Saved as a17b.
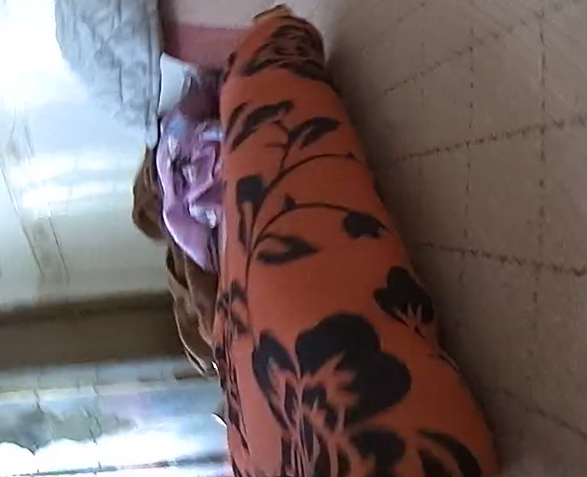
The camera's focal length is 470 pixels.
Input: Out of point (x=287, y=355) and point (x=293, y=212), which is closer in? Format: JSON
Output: {"answer": "point (x=287, y=355)"}
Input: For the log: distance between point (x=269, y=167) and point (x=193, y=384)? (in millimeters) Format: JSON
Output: {"answer_mm": 1238}
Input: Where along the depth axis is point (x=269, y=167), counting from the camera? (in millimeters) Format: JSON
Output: {"answer_mm": 163}
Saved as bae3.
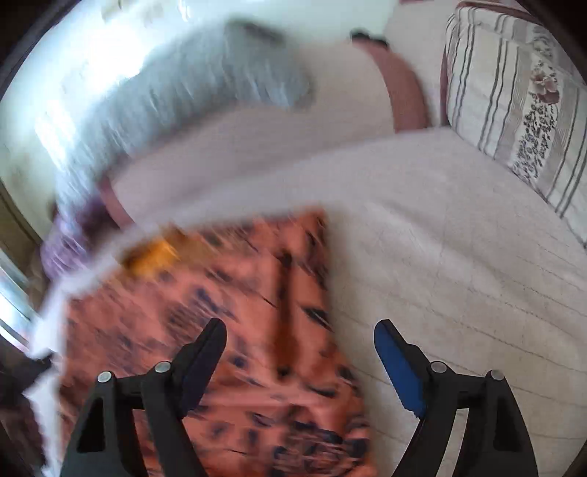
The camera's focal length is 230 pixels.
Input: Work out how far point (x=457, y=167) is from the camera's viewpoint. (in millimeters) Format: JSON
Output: {"answer_mm": 248}
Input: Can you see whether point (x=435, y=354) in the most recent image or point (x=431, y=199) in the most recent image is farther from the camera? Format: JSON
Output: {"answer": "point (x=431, y=199) in the most recent image"}
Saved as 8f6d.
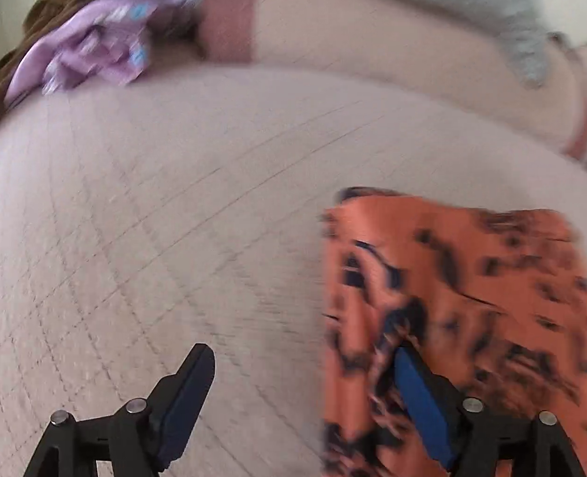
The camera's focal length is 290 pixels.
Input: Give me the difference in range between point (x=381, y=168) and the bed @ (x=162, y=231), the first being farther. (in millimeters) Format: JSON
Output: {"answer_mm": 45}
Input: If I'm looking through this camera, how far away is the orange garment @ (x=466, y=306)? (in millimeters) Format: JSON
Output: {"answer_mm": 117}
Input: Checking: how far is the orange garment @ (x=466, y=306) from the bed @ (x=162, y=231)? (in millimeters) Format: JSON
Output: {"answer_mm": 172}
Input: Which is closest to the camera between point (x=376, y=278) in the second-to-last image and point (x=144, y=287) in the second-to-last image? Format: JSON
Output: {"answer": "point (x=376, y=278) in the second-to-last image"}
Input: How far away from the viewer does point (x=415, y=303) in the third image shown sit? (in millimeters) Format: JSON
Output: {"answer_mm": 117}
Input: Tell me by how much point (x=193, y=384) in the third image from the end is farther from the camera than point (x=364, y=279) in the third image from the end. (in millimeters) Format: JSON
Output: {"answer_mm": 1162}
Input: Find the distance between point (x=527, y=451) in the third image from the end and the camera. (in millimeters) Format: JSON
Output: {"answer_mm": 94}
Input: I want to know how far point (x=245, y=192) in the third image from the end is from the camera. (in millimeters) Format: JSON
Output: {"answer_mm": 165}
